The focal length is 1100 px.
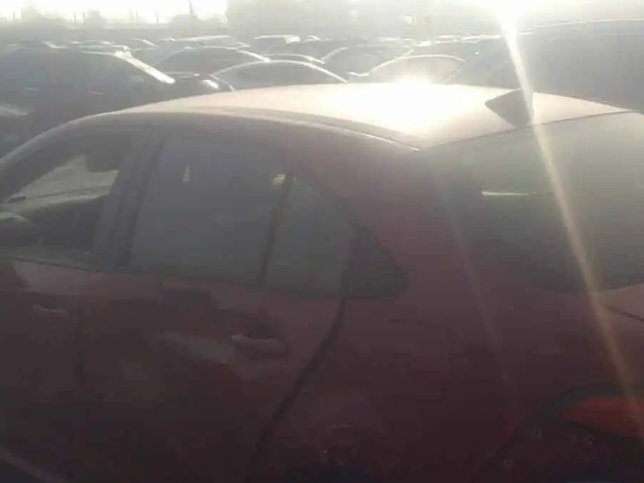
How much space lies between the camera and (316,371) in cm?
291

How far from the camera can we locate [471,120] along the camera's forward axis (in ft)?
11.2

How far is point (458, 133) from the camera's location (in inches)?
128

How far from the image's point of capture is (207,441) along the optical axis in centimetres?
328

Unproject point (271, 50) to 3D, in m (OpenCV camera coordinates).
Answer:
(-1.39, -5.50, 32.43)

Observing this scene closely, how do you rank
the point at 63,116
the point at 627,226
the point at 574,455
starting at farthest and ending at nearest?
1. the point at 63,116
2. the point at 627,226
3. the point at 574,455

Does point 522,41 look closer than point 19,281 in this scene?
No

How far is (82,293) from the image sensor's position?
3.79 meters

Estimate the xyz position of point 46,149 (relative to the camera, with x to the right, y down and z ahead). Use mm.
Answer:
(-1024, -339, 4294)

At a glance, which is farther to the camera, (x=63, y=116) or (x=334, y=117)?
(x=63, y=116)

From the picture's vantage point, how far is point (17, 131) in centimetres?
1327

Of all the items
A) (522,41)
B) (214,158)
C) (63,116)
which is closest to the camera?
(214,158)

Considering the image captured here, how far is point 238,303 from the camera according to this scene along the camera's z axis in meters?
3.19

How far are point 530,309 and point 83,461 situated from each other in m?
1.99

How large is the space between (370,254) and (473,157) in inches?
18.1

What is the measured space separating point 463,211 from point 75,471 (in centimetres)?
189

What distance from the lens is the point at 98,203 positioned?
4141 mm

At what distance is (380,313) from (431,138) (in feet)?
2.00

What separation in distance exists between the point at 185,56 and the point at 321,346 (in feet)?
68.2

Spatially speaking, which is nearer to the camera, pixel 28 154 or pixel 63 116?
pixel 28 154

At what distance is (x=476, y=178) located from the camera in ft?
9.90

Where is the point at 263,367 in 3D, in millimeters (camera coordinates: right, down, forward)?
(-160, 349, 3052)

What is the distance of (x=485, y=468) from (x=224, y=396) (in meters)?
0.95
